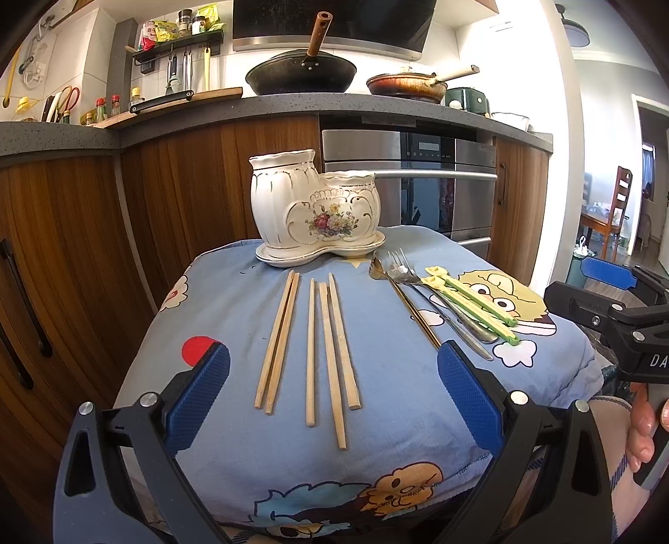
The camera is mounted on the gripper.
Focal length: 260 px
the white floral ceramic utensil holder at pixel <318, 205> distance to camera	31.1 cm
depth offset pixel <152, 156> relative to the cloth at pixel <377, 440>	29.0 cm
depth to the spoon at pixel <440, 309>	24.0 cm
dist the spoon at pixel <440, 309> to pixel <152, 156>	59.9 cm
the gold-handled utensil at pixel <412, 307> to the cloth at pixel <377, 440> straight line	14.3 cm
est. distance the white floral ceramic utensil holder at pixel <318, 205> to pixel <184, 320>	20.5 cm
